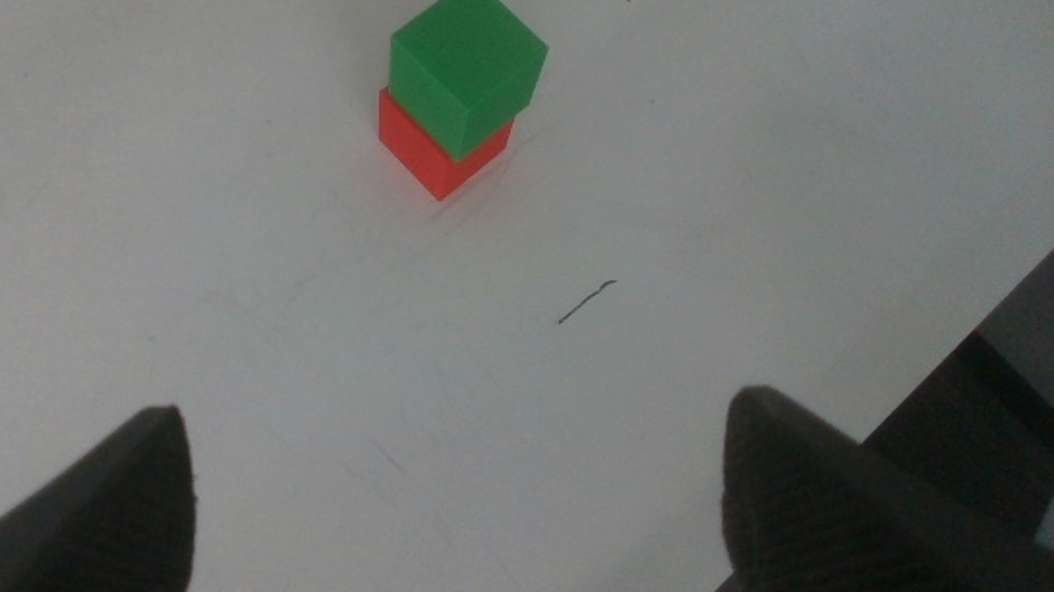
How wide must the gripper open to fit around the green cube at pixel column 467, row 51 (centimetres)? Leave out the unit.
6.2
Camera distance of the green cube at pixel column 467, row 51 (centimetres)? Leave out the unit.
35.8
